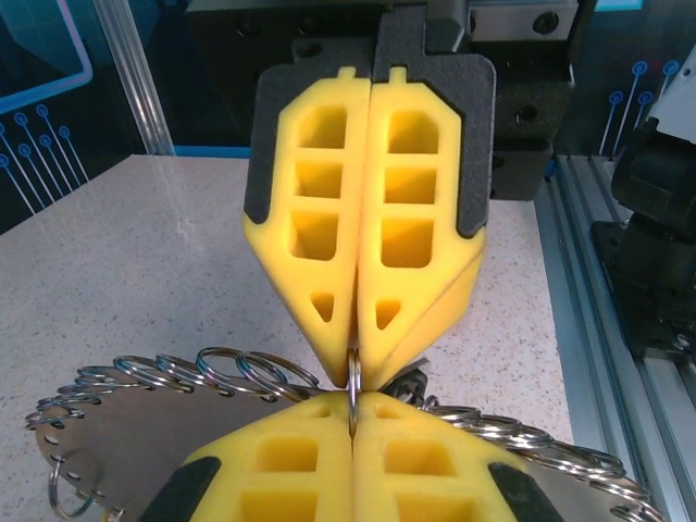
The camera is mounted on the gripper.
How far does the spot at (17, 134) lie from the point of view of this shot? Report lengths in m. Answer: Around 0.592 m.
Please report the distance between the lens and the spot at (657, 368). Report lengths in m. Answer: Around 0.332 m.
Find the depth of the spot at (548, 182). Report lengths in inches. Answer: Around 24.3 in.
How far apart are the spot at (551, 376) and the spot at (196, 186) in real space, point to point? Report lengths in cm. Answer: Around 55.5 cm.
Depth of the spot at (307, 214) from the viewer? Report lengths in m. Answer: Around 0.089 m.
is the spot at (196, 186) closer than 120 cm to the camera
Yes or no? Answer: Yes.
